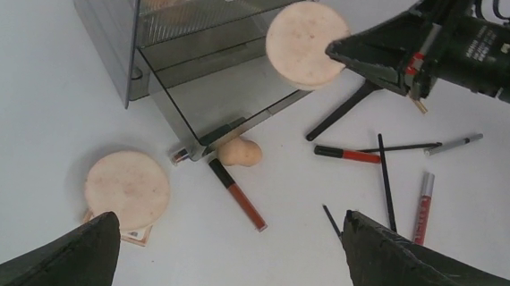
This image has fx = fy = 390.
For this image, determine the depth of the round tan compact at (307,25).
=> 38.4 cm.
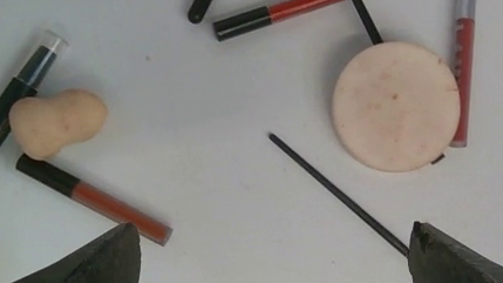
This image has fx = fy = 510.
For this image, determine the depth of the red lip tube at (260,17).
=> 33.8 cm.
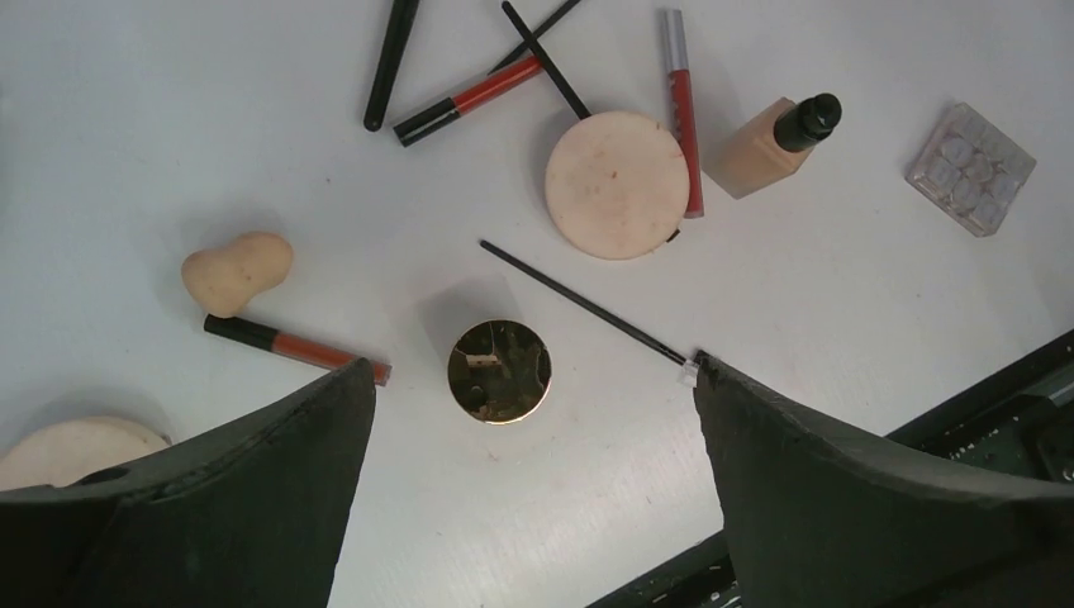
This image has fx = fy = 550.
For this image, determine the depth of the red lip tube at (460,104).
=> 32.0 cm.
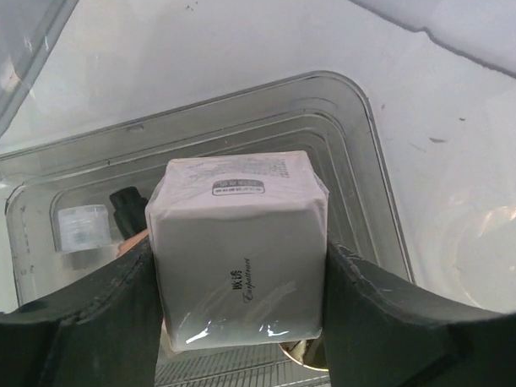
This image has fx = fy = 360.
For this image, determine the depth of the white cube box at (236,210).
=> 11.2 cm.
